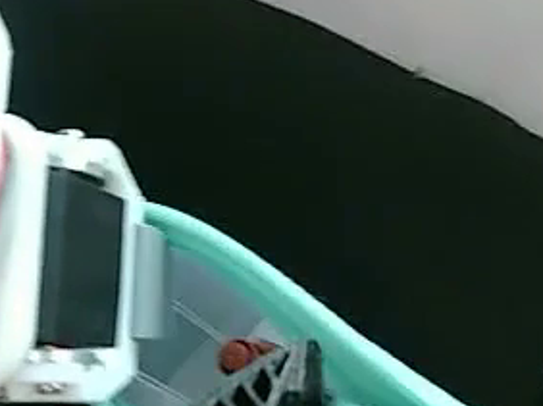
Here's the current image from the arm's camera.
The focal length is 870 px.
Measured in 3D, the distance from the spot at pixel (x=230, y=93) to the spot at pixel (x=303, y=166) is 8.0 cm.
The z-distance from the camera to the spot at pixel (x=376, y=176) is 49.0 cm.
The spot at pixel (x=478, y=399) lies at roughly 38.8 cm from the camera.
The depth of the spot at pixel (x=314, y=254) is 45.5 cm.
